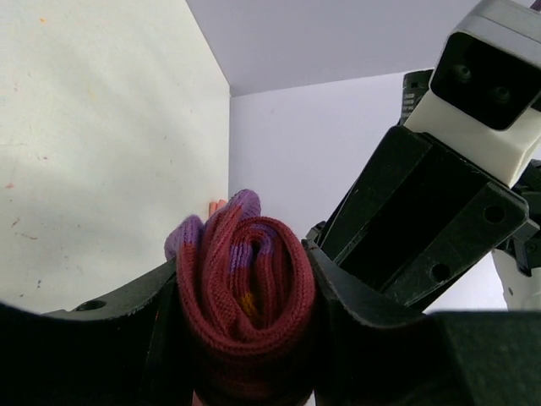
Between the spot at pixel (369, 147) and the spot at pixel (444, 147), the one lying at greater depth is the spot at pixel (369, 147).
A straight line from the spot at pixel (490, 244) to the spot at pixel (85, 210) would be thirty-two centimetres long.
In this image, the depth of the spot at pixel (43, 43) is roughly twenty-eight centimetres.
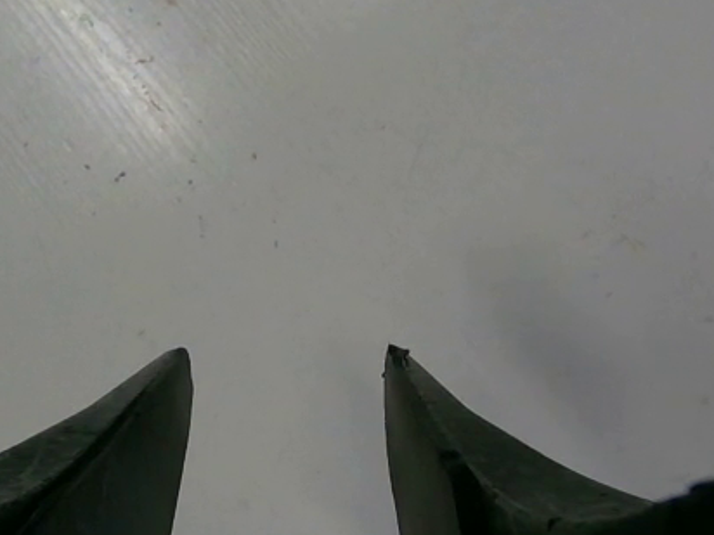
Between the spot at pixel (42, 509) and the spot at pixel (30, 333), the one lying at greater depth is the spot at pixel (30, 333).
A straight line from the spot at pixel (449, 262) to the spot at pixel (591, 151) would be seven centimetres long.
In this image, the depth of the spot at pixel (449, 262) is roughly thirty centimetres.
